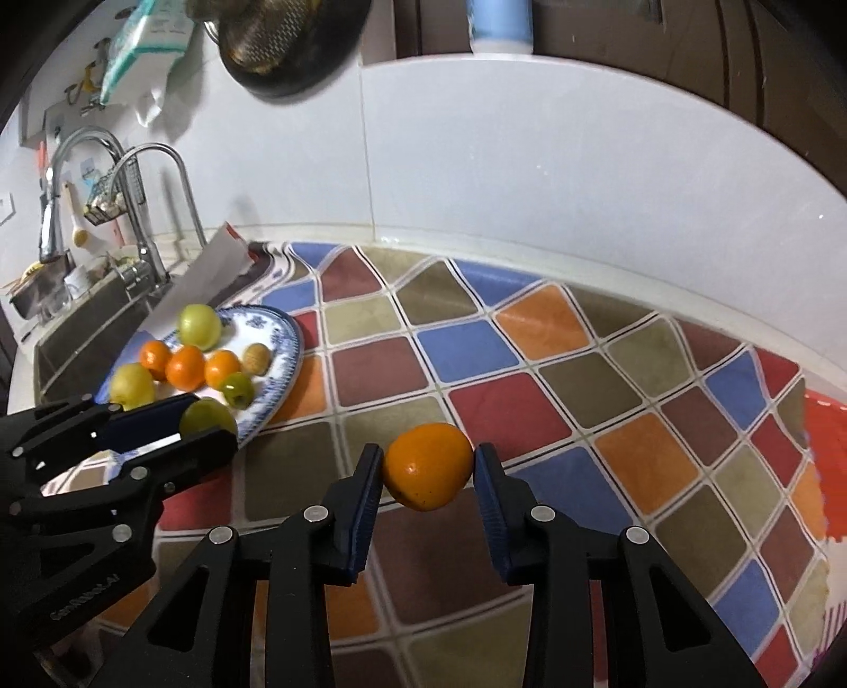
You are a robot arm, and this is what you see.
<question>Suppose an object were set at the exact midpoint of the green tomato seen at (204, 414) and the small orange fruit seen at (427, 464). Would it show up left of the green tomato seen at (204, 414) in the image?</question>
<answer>no</answer>
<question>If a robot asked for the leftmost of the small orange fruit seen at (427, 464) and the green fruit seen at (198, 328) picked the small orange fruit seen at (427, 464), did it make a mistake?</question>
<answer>yes</answer>
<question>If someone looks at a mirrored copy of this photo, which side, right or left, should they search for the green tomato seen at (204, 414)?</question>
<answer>right</answer>
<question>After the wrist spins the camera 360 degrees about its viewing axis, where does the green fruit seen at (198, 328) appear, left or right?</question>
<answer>left</answer>
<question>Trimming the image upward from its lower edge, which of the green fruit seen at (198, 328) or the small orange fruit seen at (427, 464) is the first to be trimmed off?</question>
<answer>the small orange fruit</answer>
